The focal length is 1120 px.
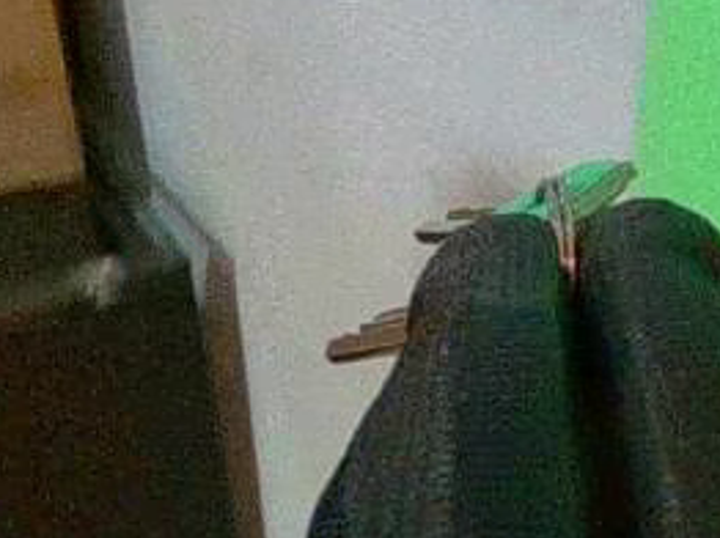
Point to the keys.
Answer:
(594, 190)

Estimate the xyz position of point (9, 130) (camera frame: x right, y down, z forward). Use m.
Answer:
(-0.198, -0.080, 0.651)

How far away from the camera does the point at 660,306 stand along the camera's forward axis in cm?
7.3

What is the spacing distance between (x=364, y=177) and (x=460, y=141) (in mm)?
82

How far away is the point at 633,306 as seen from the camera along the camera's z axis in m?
0.074

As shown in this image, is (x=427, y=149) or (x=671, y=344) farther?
(x=427, y=149)

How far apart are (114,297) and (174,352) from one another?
0.051m

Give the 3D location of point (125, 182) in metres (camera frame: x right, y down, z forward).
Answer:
(-0.139, -0.053, 0.680)

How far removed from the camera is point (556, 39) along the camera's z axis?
31.4 cm

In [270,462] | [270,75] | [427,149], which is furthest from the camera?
[270,462]

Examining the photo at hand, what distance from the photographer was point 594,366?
74mm

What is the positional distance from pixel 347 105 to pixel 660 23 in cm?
19.5

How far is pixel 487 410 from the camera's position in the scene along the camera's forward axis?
66mm

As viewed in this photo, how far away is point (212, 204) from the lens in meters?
0.630

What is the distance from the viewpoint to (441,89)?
381 mm

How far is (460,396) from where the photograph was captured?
6.6 centimetres

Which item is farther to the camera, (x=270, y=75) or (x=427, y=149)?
(x=270, y=75)
